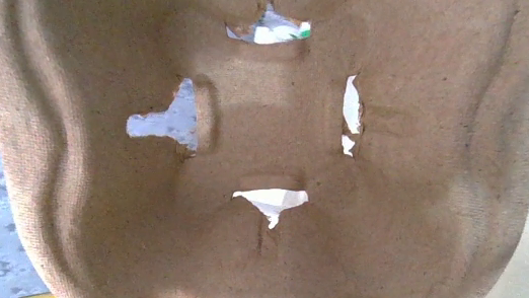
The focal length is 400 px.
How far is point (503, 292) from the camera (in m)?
0.359
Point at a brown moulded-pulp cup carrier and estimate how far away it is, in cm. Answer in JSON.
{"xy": [261, 104], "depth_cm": 11.1}
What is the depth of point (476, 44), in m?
0.072
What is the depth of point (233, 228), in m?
0.108
